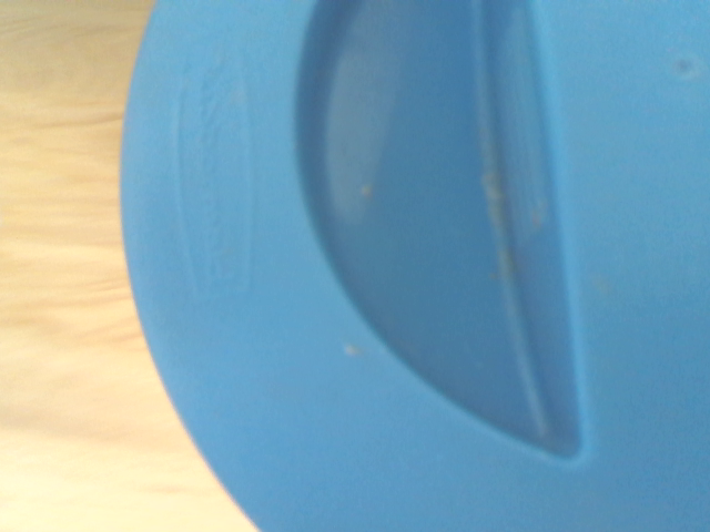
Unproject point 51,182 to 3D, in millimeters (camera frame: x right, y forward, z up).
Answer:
(-175, 390, 45)

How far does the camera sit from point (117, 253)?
38.3 cm

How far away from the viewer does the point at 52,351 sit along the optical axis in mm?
374

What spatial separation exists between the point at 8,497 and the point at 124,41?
265mm

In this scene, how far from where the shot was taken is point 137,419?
36.8 centimetres

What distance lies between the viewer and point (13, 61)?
0.403 metres

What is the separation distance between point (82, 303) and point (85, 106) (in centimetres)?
11.6

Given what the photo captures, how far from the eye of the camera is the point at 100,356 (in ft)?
1.226

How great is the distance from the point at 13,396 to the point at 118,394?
0.057 m

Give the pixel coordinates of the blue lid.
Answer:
[389,277]

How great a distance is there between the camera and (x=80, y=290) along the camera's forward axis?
1.246 feet

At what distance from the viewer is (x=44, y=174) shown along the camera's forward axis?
39.1 centimetres

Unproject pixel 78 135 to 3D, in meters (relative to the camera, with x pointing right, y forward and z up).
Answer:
(-0.162, 0.395, 0.073)

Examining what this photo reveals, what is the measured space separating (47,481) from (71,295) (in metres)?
0.100

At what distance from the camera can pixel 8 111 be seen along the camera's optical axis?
0.398 metres
